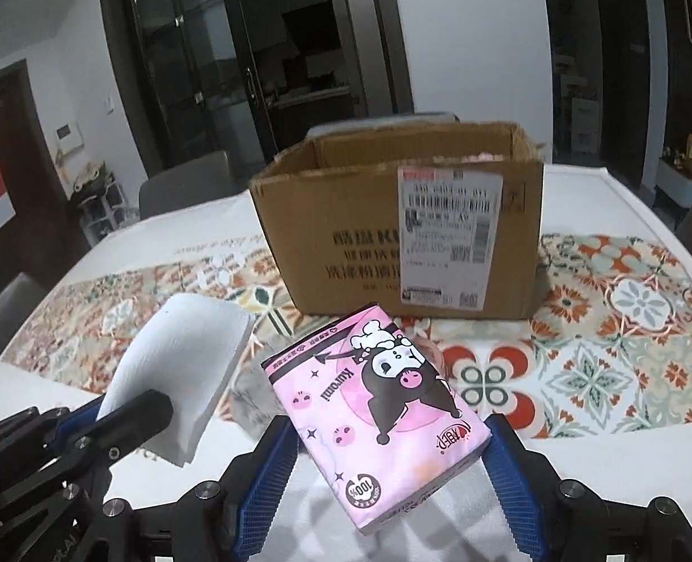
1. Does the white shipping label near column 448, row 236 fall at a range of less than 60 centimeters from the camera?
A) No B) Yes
B
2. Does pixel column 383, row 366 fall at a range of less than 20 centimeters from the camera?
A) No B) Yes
B
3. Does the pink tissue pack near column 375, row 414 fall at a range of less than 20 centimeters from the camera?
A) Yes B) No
A
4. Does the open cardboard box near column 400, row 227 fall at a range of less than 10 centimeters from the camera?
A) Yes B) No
B
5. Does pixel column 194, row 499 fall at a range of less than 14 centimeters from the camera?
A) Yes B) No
A
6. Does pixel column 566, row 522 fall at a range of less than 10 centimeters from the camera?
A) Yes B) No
A
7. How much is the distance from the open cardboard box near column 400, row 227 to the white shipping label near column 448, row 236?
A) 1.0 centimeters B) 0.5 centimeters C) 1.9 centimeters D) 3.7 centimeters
D
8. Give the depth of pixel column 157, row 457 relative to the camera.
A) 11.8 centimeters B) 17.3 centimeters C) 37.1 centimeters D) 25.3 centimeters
D
